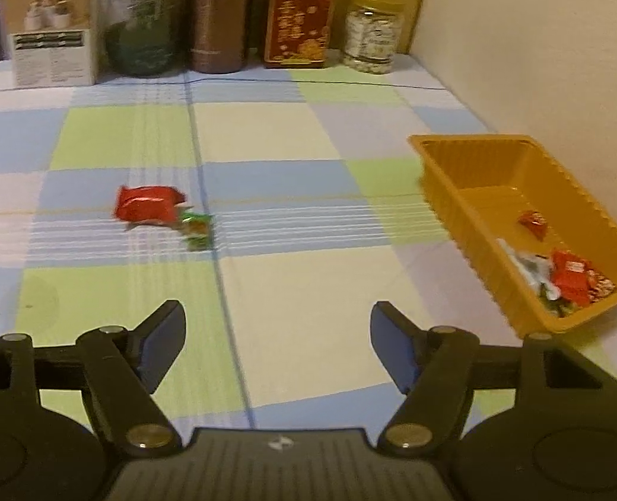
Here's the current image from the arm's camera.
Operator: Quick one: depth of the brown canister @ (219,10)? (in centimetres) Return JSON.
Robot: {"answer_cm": 58.4}
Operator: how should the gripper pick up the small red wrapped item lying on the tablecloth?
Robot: Close the jaws gently around its middle from above so the wrapper and contents don't get crushed.
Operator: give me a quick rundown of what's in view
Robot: A two-finger gripper is over a table with a checked cloth in blue, green and cream, with a red wrapped item and a smaller green one lying on it. An orange-yellow bin on the right holds a few more wrapped items. Jars, a red package and other containers stand along the back.
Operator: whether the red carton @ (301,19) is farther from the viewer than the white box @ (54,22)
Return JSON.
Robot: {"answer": true}
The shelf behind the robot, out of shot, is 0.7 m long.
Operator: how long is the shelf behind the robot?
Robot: 0.7 m
